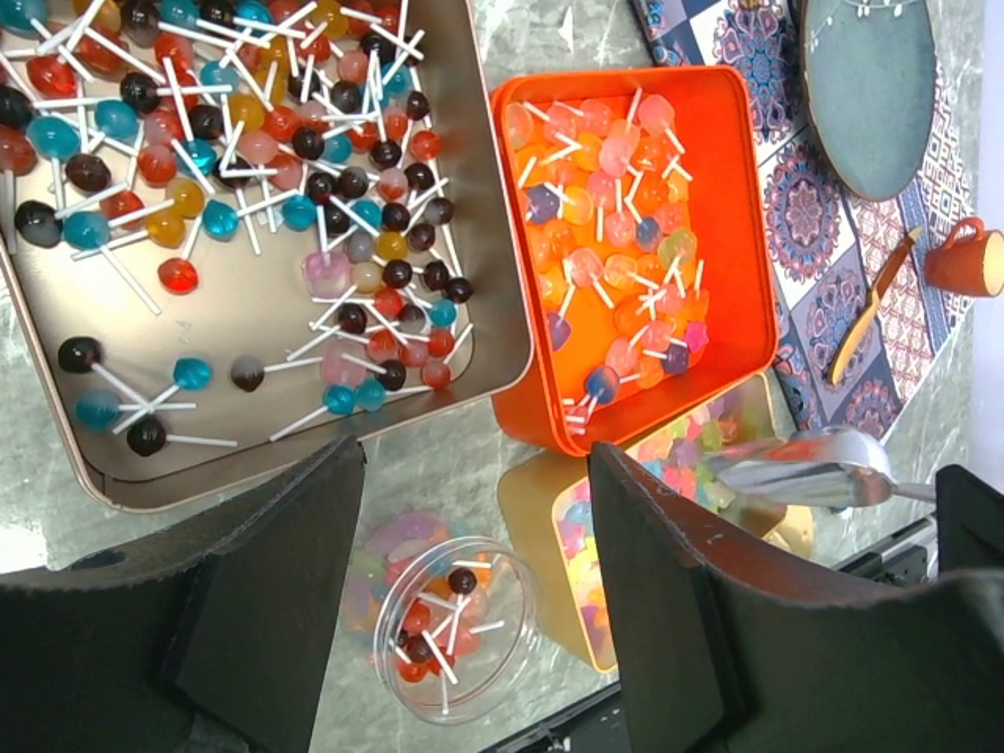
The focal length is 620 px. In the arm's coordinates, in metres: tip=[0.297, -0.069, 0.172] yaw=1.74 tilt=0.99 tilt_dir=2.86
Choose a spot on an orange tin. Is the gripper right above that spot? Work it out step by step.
Orange tin: pixel (709, 98)
Where the gripper would land: (297, 409)
Error right in the image ≈ 0.233 m
Error up in the image ≈ 0.183 m
Image right, in the arm's axes = (cos(yaw), sin(yaw)) = (cos(1.74), sin(1.74)) = (-0.168, 0.986)
Image up, in the arm's axes = (-sin(yaw), cos(yaw)) = (-0.986, -0.168)
Move = error right × image right + error up × image up = 0.233 × (-0.168, 0.986) + 0.183 × (-0.986, -0.168) = (-0.220, 0.199) m
Goal = tip + move = (0.297, -0.069) + (-0.220, 0.199) = (0.077, 0.130) m
Length of the move = √((-0.220)² + 0.199²) = 0.297 m
Lined up (within 0.02 m)? 0.297 ≥ 0.02, so no
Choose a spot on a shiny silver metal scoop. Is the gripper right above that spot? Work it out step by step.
Shiny silver metal scoop: pixel (835, 466)
Where the gripper would land: (297, 409)
Error right in the image ≈ 0.273 m
Error up in the image ≈ -0.036 m
Image right, in the arm's axes = (cos(yaw), sin(yaw)) = (cos(1.74), sin(1.74)) = (-0.168, 0.986)
Image up, in the arm's axes = (-sin(yaw), cos(yaw)) = (-0.986, -0.168)
Move = error right × image right + error up × image up = 0.273 × (-0.168, 0.986) + (-0.036) × (-0.986, -0.168) = (-0.010, 0.275) m
Goal = tip + move = (0.297, -0.069) + (-0.010, 0.275) = (0.287, 0.206) m
Length of the move = √((-0.010)² + 0.275²) = 0.275 m
Lined up (within 0.02 m)? 0.275 ≥ 0.02, so no
